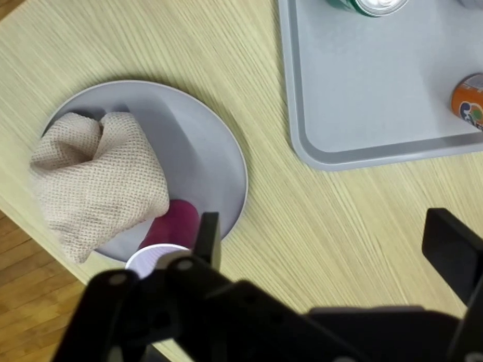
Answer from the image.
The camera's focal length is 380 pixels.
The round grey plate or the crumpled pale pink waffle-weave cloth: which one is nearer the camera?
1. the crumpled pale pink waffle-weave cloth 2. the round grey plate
1
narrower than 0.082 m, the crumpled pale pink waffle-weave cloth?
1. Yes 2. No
2
